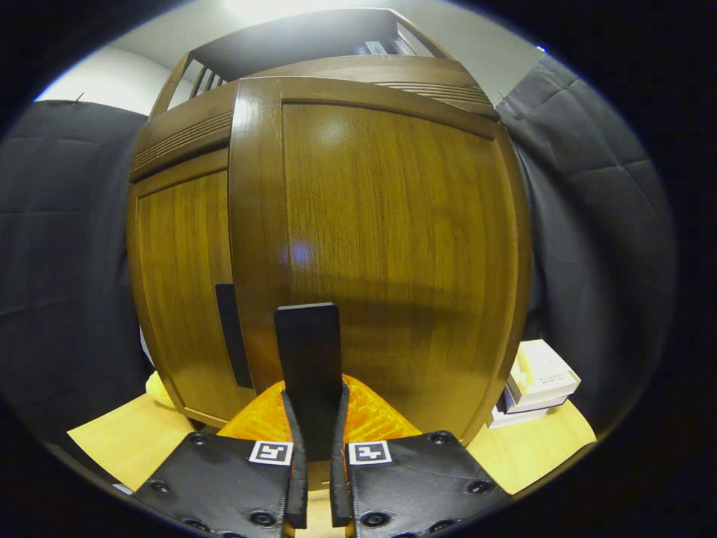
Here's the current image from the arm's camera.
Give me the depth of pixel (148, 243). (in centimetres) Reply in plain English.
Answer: Measured from the camera, pixel (148, 243) is 24.9 cm away.
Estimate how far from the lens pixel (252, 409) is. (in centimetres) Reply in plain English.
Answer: Pixel (252, 409) has a depth from the camera of 8.4 cm.
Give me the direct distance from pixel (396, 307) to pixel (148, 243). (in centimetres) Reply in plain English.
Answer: A straight line from pixel (396, 307) to pixel (148, 243) would be 34.9 cm long.
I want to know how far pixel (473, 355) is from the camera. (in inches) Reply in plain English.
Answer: Measured from the camera, pixel (473, 355) is 9.4 in away.
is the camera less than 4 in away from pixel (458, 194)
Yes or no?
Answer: no
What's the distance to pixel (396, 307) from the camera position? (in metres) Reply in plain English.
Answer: In camera coordinates, pixel (396, 307) has a depth of 0.214 m.
